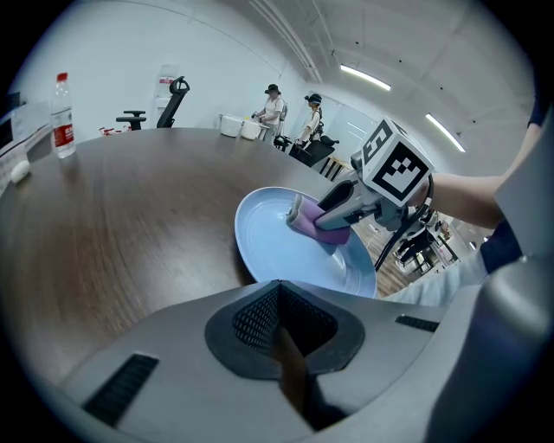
distance camera to the cloth seen at (305, 224) = 0.227 meters
Distance (point (370, 181), the cloth seen at (305, 224)) = 0.127 meters
the plate seen at (278, 252) to point (296, 203) dist = 0.097 meters
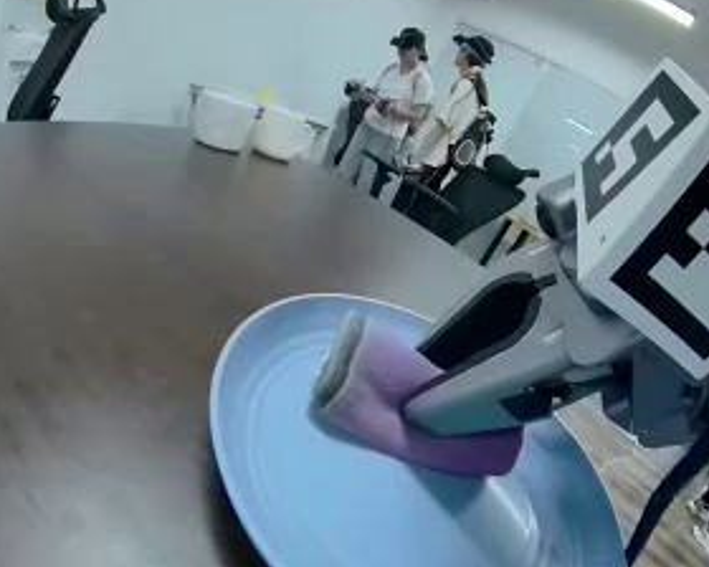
distance camera to the pale-blue plate seen at (302, 472) = 0.158 meters
Distance (point (307, 269), the pale-blue plate seen at (302, 472)) = 0.242 meters
point (616, 388) to point (576, 110) dist = 5.662 meters
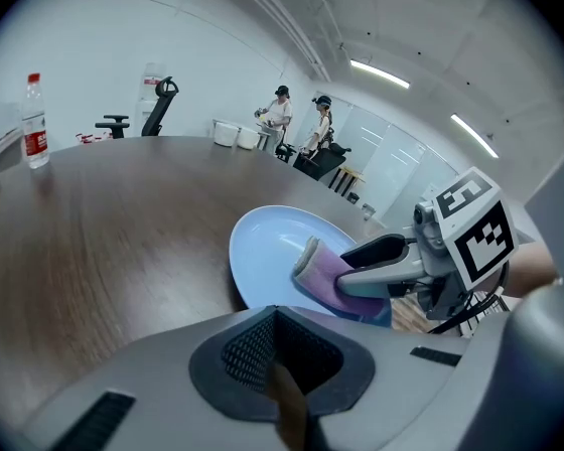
distance camera to point (263, 144) = 3.160 meters
Distance (the light blue plate seen at (267, 241), the folded purple cloth seen at (318, 273)) = 0.082 meters
point (269, 302) to point (215, 233) dist = 0.126 meters
